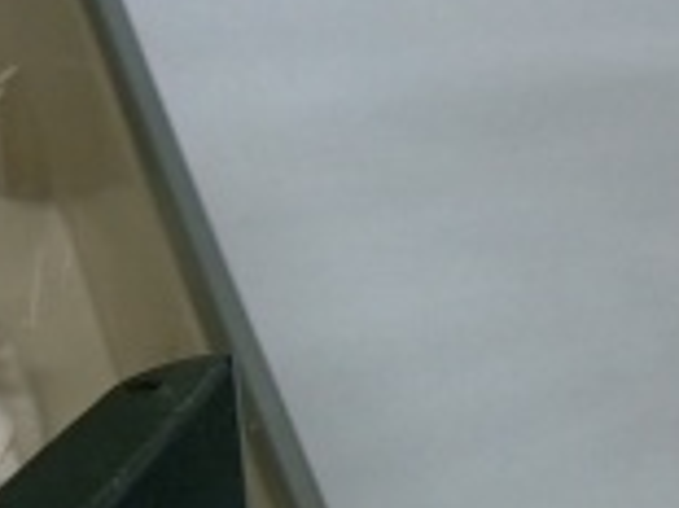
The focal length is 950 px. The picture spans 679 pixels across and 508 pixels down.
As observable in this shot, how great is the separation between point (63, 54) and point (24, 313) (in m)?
0.066

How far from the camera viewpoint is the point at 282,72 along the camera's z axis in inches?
12.37

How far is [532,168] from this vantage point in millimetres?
313

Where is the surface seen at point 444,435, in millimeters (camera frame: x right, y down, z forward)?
(28, 49, 252)

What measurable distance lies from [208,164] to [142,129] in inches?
4.37

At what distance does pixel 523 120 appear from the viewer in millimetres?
325

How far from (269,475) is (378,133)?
0.177 meters

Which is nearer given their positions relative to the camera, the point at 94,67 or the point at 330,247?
the point at 94,67

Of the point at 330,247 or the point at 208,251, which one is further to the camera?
the point at 330,247

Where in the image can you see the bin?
[260,448]

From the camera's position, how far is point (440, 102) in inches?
12.64

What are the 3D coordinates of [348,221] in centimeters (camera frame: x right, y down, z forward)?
(0.4, -0.9, 28.7)

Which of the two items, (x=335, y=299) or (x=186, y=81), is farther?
(x=186, y=81)

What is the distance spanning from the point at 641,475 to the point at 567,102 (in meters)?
0.141

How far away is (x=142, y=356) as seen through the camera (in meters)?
0.224

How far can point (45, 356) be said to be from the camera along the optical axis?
24.1 cm

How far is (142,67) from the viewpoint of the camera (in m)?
0.185

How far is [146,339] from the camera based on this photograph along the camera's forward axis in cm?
21.7
